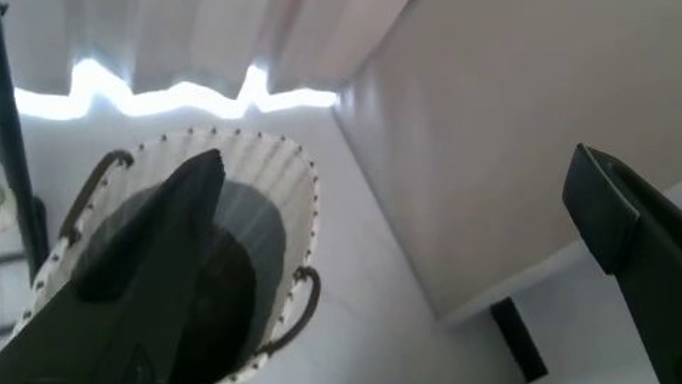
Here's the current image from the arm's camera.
Give me the range from the camera to point (641, 84).
(1) 125.8 centimetres
(2) 76.4 centimetres
(3) 46.4 centimetres
2
Give the depth of point (32, 37) relative to the camera.
(1) 54.7 centimetres
(2) 34.1 centimetres
(3) 87.7 centimetres
(4) 21.3 centimetres
3
Can you tell how far point (226, 44) is from the camera?
(1) 59.5 centimetres
(2) 106.7 centimetres
2
Point (478, 7) farther than point (599, 112) by?
(1) 18.9 centimetres
(2) 9.0 centimetres
(3) 39.6 centimetres
(4) 83.3 centimetres
1
Taking 95 centimetres as the threshold, is point (246, 90) beyond it from the camera?
(1) Yes
(2) No
1
